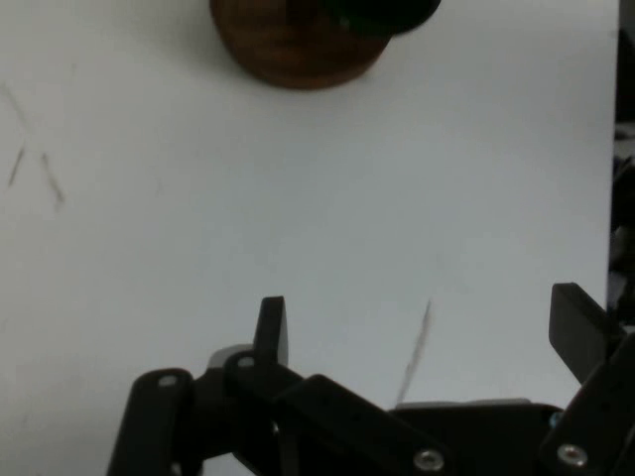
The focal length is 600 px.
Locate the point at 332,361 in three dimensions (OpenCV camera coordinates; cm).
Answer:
(0.9, 7.9, 37.9)

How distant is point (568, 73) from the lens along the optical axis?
0.496m

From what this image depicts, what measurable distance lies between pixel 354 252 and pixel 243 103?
0.141 metres

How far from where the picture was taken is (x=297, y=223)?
0.415 meters

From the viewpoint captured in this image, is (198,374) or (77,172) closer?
(198,374)

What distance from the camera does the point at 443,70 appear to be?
1.580ft

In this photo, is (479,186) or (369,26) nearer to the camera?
(369,26)

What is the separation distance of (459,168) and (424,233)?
63 millimetres

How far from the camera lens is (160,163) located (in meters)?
0.420

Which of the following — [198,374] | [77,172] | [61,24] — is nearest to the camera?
[198,374]

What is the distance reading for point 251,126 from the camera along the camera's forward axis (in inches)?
17.33

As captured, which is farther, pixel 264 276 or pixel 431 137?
pixel 431 137

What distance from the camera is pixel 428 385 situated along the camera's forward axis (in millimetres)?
381

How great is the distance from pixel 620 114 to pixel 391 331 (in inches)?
11.19

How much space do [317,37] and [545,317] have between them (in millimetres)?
260

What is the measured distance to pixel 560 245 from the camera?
432 millimetres

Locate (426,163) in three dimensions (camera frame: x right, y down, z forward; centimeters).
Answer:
(8.0, -5.5, 44.6)

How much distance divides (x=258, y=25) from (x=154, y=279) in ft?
0.673

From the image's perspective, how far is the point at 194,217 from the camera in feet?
1.335

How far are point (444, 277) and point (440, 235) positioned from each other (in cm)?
3.1

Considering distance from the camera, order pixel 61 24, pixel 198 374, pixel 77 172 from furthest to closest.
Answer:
pixel 61 24 > pixel 77 172 > pixel 198 374

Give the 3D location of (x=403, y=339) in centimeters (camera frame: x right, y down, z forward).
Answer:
(5.5, 6.7, 39.0)

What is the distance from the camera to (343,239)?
41.4cm
